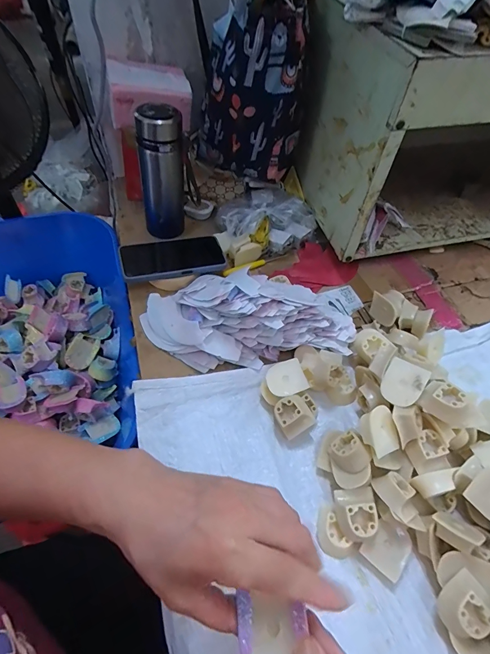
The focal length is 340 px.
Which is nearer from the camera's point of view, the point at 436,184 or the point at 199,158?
the point at 199,158

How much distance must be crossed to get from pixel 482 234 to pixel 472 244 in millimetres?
50

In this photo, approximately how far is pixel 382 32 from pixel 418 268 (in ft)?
1.188

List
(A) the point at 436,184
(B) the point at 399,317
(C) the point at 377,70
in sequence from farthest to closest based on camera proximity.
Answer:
(A) the point at 436,184 → (B) the point at 399,317 → (C) the point at 377,70

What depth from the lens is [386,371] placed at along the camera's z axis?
39.4cm

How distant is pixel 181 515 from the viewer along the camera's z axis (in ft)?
0.693

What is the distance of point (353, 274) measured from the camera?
1.952 ft

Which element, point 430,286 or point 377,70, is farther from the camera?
point 430,286

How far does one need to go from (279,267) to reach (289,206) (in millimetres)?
108

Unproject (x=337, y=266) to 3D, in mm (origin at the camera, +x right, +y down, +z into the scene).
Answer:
(160, -105, 592)

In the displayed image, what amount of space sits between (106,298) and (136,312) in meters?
0.297

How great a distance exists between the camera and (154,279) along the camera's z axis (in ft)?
1.723

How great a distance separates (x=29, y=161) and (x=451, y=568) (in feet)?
2.664

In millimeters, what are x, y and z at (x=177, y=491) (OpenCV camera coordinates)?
(-45, 110, 229)

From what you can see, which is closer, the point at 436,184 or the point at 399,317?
the point at 399,317

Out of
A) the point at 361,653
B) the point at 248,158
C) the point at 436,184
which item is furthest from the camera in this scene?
the point at 436,184

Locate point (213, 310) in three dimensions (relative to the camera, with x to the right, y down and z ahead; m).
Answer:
(-0.042, -0.021, 0.449)

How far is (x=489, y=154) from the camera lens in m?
0.740

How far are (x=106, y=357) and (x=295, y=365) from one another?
0.362 m

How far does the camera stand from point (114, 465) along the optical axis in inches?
9.79

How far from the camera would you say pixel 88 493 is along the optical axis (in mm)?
233

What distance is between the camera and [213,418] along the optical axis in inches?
17.29

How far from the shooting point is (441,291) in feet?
1.938
